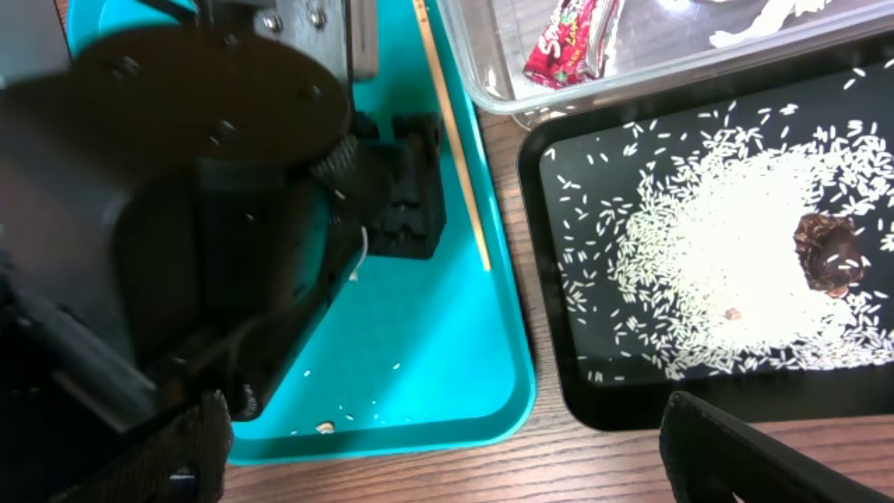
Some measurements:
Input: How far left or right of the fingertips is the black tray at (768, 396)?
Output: From here, 19.4 cm right.
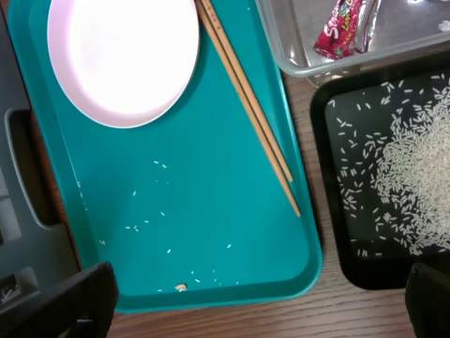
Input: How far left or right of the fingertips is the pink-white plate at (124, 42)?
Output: From here, 15.2 cm left.
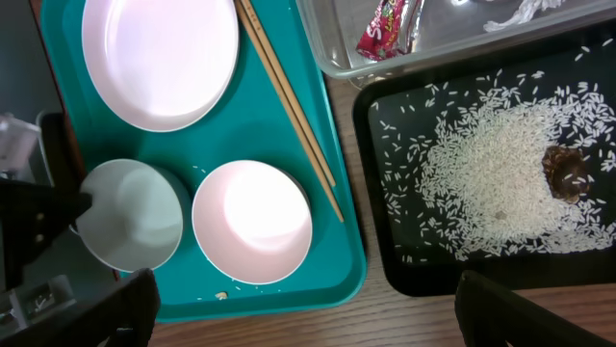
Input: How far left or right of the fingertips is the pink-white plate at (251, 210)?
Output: From here, 5.9 cm left.
